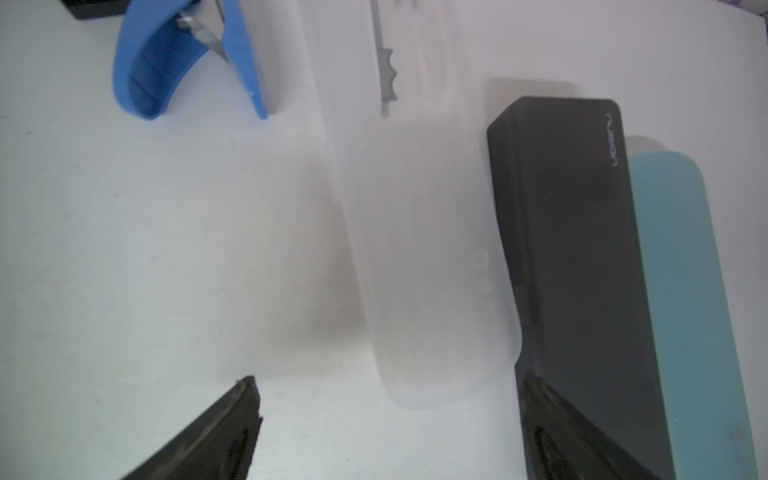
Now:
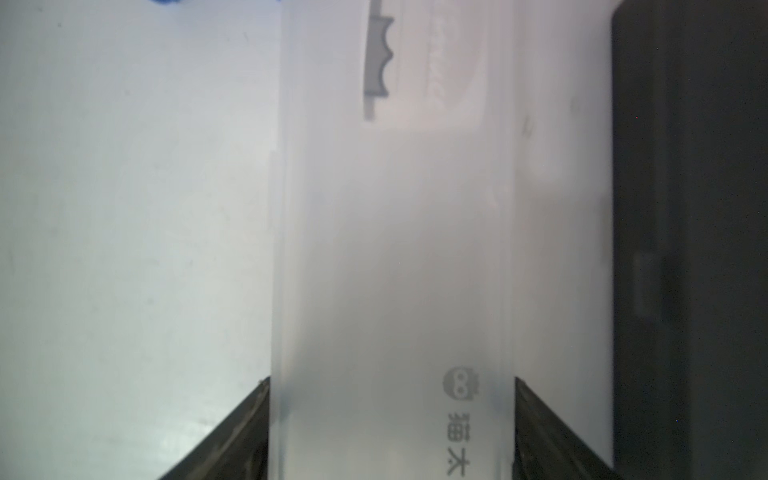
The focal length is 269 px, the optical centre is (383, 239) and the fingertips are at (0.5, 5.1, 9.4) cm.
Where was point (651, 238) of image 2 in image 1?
[520, 276]
